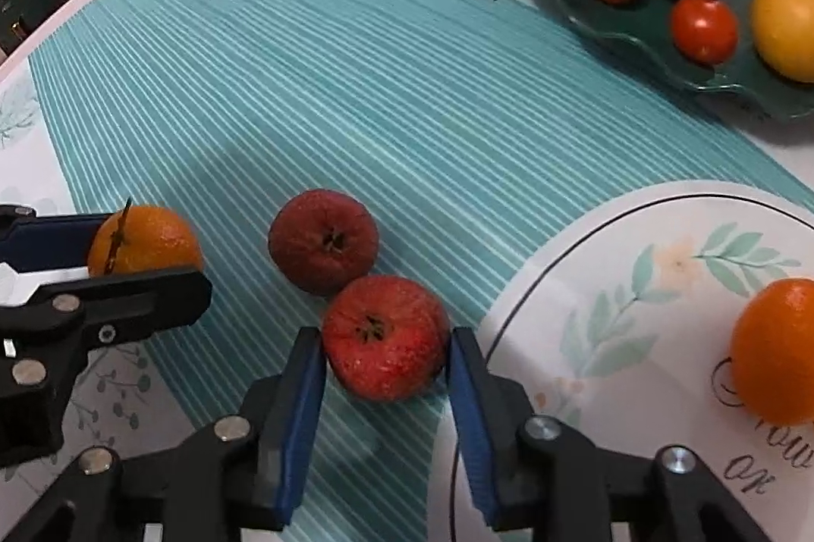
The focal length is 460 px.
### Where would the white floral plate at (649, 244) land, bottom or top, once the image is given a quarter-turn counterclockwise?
top

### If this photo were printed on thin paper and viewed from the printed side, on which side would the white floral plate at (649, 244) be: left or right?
right

